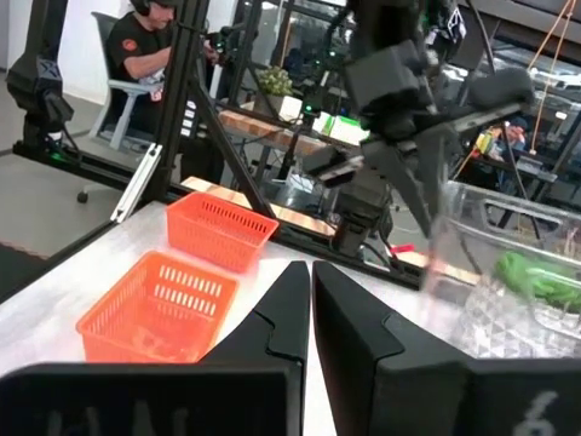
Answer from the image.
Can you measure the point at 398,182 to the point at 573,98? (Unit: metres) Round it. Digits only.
4.7
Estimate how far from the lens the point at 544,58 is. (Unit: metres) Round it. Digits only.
3.9
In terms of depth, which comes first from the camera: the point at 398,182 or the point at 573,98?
point at 398,182
